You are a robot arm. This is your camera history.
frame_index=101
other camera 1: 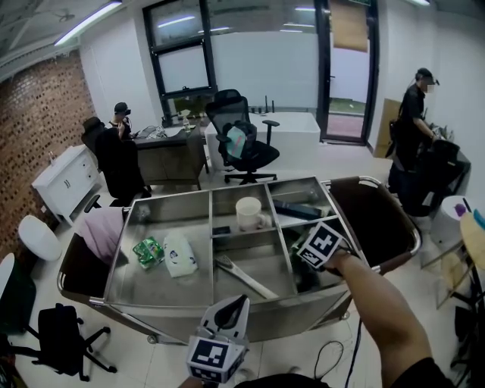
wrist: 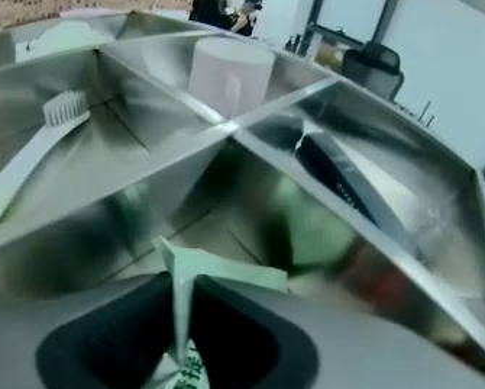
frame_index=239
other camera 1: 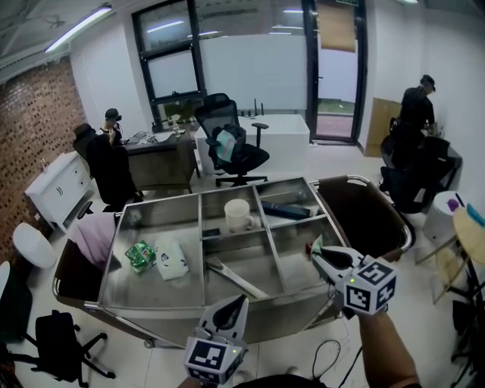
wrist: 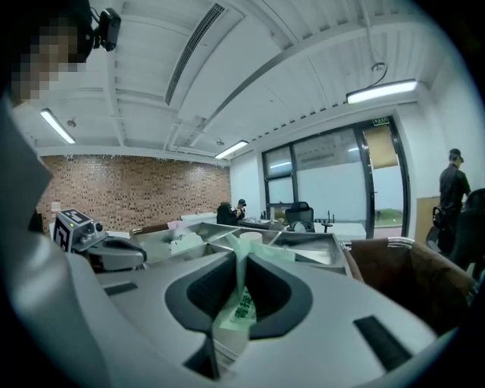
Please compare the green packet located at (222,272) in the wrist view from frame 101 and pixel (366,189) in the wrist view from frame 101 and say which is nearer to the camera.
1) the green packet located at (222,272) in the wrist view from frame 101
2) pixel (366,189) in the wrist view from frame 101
1
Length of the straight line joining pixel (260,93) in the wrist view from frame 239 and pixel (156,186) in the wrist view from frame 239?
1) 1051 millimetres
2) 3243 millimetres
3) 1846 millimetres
2
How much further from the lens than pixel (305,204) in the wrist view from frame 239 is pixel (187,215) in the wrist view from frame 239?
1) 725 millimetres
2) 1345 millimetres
2
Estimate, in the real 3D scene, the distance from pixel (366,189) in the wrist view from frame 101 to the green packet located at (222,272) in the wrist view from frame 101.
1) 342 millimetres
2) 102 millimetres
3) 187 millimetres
3
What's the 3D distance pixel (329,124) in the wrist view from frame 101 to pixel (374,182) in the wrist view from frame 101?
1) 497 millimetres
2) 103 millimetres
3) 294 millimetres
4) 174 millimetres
2
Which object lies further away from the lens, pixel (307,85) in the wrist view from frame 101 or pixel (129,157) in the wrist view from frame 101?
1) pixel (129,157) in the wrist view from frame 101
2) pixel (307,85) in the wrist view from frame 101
2
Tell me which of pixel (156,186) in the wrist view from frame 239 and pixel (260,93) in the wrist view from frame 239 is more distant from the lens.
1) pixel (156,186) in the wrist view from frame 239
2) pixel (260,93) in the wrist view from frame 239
1
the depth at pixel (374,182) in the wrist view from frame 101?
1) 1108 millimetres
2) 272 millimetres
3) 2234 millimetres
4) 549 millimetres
2
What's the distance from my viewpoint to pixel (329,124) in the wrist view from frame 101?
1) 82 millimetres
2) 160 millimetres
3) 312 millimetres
3
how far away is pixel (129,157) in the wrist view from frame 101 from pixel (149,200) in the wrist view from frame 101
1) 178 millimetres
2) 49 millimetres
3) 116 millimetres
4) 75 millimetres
3
